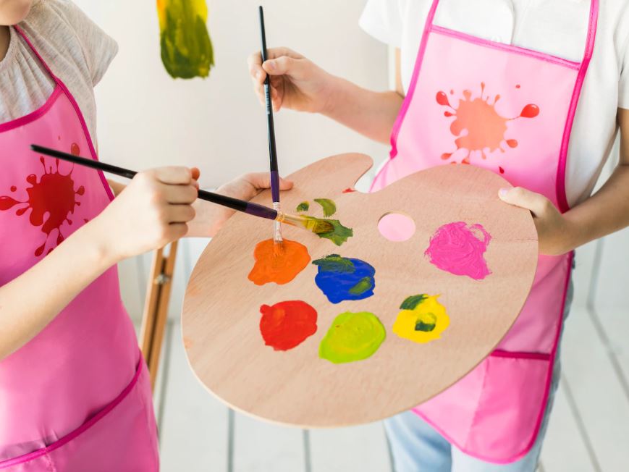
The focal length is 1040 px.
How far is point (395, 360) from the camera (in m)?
0.916
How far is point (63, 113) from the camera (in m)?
1.030
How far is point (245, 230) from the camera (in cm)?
107.7
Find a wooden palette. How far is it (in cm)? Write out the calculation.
Pixel: (397, 279)
Endpoints: (191, 363), (533, 229)
Apparent span = sqrt((533 - 191)**2 + (363 - 229)**2) = 367 px
Physical span ~ 34.4 cm
Distance = focal length * physical span / apparent span = 1040 * 34.4 / 367 = 97.5 cm
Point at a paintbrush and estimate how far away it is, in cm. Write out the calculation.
Pixel: (203, 194)
Endpoints: (31, 146), (333, 229)
Apparent span = sqrt((333 - 31)**2 + (229 - 146)**2) = 313 px
Physical span ~ 30.4 cm
Distance = focal length * physical span / apparent span = 1040 * 30.4 / 313 = 101.0 cm
